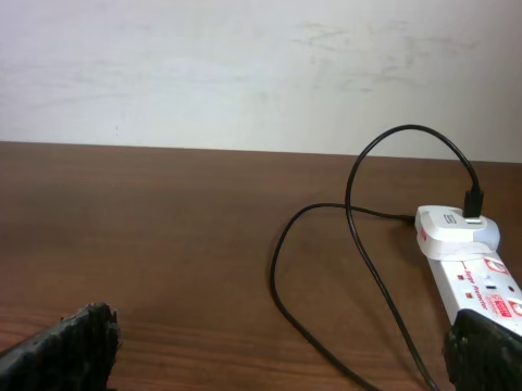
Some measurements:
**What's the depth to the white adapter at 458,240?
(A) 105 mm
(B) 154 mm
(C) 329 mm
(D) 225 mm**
(C) 329 mm

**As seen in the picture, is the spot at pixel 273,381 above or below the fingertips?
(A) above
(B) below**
(B) below

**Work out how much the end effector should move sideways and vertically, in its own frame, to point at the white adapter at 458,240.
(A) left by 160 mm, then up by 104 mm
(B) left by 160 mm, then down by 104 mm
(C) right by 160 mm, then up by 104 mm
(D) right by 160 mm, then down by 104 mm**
(D) right by 160 mm, then down by 104 mm

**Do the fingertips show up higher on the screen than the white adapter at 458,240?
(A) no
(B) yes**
(A) no

